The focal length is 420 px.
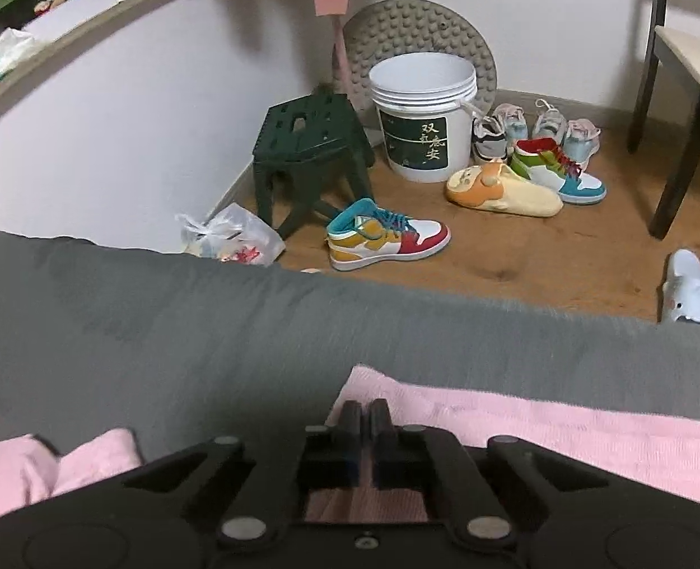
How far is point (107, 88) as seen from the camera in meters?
0.596

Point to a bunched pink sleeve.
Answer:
(23,471)

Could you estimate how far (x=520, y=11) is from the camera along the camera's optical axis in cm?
89.6

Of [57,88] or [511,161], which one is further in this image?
[511,161]

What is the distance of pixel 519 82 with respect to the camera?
1.069 metres

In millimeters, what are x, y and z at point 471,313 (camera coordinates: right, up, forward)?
(57, -14, 192)

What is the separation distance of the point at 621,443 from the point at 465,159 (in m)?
0.915

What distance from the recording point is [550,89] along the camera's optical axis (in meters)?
1.047

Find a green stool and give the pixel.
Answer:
(312, 158)

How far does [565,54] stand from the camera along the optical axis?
3.082 feet

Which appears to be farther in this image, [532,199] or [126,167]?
[532,199]

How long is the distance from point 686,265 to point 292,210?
0.833m

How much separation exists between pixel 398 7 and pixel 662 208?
86.0 centimetres

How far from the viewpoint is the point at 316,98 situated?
91.3 centimetres

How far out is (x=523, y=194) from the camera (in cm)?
83.3

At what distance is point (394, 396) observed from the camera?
0.478 feet

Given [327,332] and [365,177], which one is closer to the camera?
[327,332]

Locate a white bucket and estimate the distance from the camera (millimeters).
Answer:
(424, 124), 842 millimeters

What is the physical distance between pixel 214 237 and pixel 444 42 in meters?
0.848

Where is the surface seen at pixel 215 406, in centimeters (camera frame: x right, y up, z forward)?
(-6.5, -5.7, 18.8)
